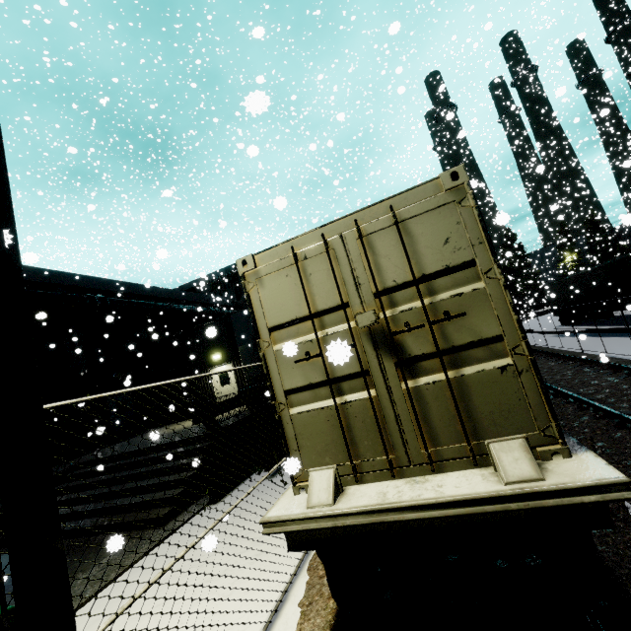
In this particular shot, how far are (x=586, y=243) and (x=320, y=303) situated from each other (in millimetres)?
87977

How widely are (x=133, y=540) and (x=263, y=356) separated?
6940 mm

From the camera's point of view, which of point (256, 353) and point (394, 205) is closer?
point (394, 205)

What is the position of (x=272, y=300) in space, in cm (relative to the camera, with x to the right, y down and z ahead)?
(-48, -17, 356)

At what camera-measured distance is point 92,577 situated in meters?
6.05

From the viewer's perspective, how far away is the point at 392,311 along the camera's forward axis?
10.3 ft

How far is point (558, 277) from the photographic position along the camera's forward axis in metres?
69.1

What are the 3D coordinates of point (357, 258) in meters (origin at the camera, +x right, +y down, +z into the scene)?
(0.43, -0.58, 3.24)

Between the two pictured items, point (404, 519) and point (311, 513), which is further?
point (311, 513)

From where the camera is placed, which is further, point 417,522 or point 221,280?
point 221,280

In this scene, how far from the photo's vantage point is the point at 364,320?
10.2ft

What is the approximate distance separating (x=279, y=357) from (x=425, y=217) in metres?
2.08

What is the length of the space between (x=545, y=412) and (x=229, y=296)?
36471 millimetres

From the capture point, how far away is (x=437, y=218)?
3.00m

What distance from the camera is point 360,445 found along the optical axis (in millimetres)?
3162

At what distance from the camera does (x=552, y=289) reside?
26.0 metres

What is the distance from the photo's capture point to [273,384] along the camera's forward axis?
11.5 ft

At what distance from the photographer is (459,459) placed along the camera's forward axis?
2.85m

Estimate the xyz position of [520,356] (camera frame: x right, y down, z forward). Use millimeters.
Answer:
(1765, 353, 2723)

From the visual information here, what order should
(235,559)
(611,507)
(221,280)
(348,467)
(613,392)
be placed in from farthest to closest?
(221,280)
(613,392)
(235,559)
(611,507)
(348,467)

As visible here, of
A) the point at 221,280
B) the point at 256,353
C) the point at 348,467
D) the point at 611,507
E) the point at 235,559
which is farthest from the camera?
the point at 221,280

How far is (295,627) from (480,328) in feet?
13.1

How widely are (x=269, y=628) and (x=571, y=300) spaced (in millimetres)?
27892
